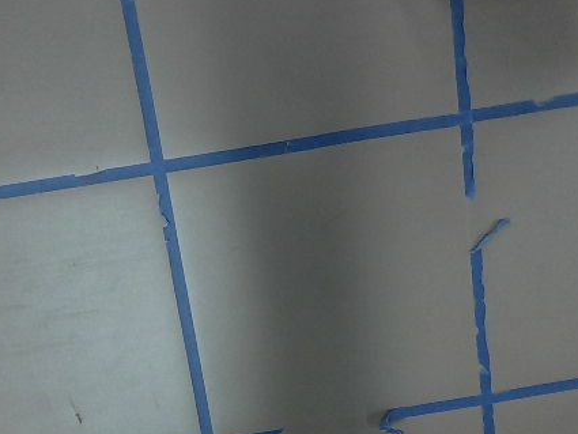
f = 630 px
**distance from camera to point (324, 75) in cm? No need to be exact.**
49

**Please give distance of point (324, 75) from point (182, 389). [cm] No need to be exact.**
28

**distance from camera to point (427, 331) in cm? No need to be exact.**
53

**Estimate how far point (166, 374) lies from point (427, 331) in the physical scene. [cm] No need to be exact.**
22

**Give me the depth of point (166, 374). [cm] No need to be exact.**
51

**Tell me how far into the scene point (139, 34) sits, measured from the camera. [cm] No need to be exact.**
47

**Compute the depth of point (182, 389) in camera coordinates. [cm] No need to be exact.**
51

